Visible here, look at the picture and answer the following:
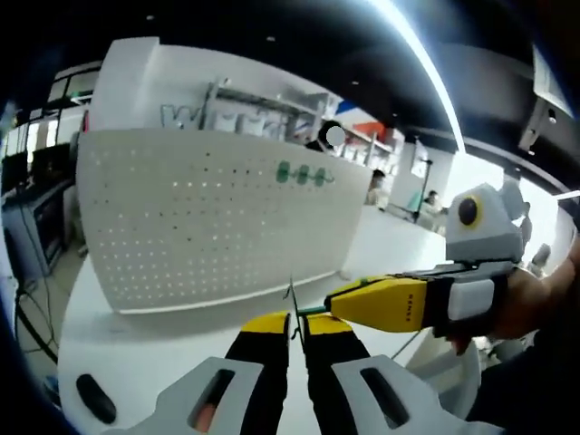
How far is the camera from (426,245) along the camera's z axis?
45.11 inches

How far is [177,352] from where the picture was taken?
0.823 feet

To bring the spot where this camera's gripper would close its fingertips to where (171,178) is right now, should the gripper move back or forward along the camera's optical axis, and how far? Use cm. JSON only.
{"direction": "forward", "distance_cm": 13.5}

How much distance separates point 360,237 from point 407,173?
4578mm

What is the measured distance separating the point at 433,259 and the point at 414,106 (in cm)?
351.4

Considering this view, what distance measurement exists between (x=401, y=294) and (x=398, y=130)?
5.465 meters

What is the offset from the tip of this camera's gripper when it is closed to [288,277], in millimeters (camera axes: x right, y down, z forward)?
(-10, 104, 390)

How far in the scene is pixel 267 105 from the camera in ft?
7.766

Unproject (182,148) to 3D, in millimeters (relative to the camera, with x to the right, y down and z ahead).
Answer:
(-173, -115, 251)

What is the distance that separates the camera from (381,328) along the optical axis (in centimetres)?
7.7

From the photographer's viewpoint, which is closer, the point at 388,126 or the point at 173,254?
the point at 173,254

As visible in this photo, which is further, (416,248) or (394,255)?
(416,248)

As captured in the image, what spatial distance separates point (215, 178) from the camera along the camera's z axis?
30.4 centimetres

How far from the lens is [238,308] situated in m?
0.410

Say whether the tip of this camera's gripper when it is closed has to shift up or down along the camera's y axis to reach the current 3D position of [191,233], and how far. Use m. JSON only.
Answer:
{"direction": "up", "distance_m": 0.029}

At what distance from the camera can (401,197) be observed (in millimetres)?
4611

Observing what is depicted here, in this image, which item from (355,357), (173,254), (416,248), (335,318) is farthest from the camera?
(416,248)

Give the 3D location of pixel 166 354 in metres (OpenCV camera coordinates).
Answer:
(-0.236, 0.248, 0.235)

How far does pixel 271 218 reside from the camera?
0.404 metres

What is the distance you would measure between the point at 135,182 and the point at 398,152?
17.571 ft

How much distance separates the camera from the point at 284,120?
9.177ft

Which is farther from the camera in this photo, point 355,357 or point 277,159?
point 277,159

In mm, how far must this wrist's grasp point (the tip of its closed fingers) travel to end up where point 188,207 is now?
256

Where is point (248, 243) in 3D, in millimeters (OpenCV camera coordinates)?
(-93, 45, 394)

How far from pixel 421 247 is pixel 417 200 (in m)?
1.125

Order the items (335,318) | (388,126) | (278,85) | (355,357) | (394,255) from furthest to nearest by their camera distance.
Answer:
(388,126) > (278,85) > (394,255) > (335,318) > (355,357)

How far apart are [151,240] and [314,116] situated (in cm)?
282.7
